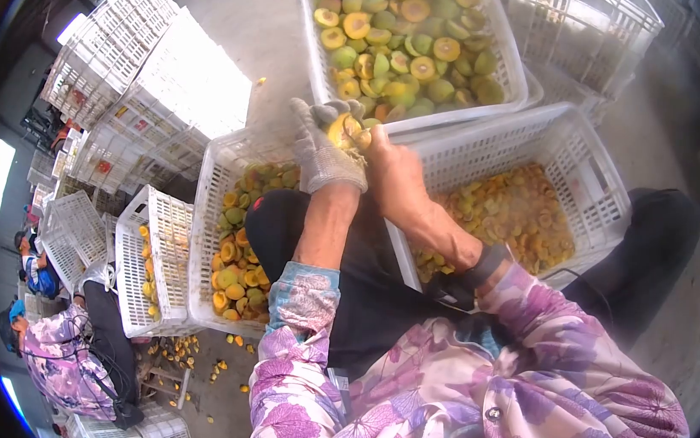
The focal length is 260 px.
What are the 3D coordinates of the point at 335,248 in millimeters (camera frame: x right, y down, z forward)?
(-17, 34, 299)

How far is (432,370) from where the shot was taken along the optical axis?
11.14 inches

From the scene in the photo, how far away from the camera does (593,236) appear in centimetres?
43.7

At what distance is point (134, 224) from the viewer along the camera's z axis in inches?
32.21

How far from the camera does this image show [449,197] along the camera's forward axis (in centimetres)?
65.8

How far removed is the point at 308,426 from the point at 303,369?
2.90 inches

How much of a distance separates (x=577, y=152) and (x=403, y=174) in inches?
19.91

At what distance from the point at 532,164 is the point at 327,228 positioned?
64.8cm

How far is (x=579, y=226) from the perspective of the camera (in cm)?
49.5

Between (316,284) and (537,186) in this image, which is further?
(537,186)

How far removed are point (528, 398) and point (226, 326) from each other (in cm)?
63.4

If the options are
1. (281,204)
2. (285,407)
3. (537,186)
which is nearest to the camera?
(285,407)

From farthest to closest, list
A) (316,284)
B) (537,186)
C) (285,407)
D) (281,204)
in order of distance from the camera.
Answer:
1. (537,186)
2. (281,204)
3. (316,284)
4. (285,407)

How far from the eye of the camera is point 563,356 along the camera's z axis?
17.1cm

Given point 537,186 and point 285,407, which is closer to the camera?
point 285,407

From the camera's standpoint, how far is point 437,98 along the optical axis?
16.73 inches

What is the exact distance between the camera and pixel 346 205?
0.295 meters

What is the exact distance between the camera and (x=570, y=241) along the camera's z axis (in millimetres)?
525

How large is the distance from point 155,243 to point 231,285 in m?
0.336

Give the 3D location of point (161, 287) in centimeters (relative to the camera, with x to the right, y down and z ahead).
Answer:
(-55.6, 20.7, 60.5)

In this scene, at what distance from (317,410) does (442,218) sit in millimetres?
253

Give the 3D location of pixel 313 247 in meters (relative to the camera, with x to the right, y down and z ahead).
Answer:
(-0.041, 0.032, 0.292)
